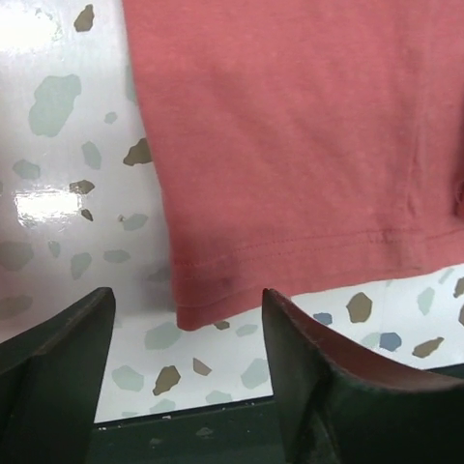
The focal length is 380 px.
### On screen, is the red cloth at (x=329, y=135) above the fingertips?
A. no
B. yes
B

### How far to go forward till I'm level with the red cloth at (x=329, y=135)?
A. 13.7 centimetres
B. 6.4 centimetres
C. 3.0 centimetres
B

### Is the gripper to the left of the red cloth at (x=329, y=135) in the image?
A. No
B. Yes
B

